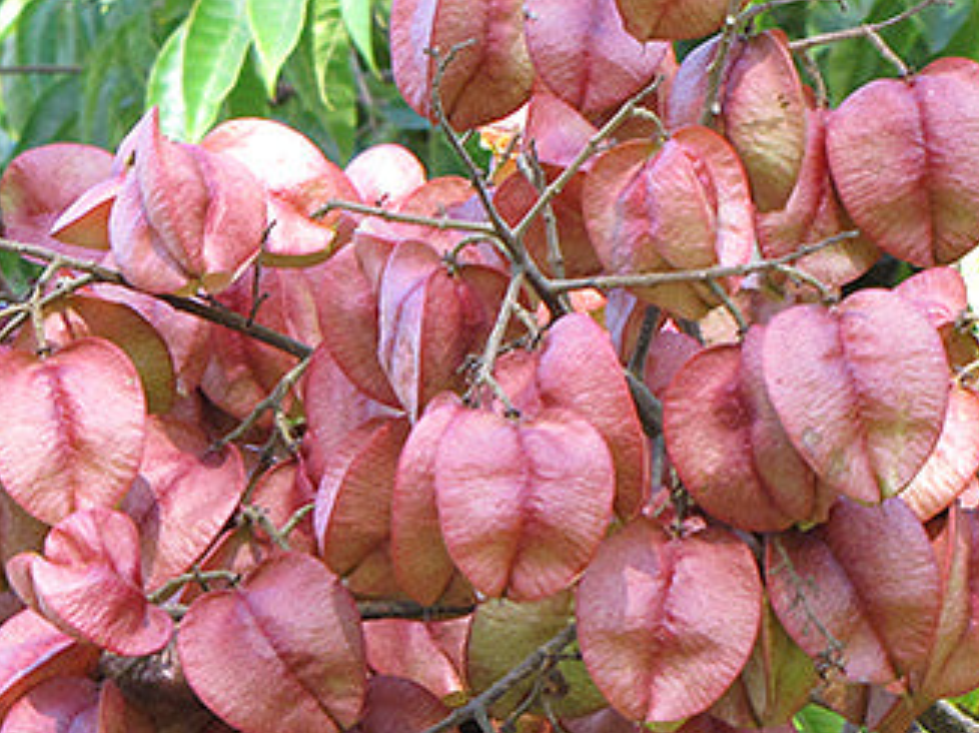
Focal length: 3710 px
| Distance (the twig near (115, 280), the reddish-pink pod near (923, 160)) | 19.4 cm |
| depth at the twig near (115, 280) | 90.0 cm |
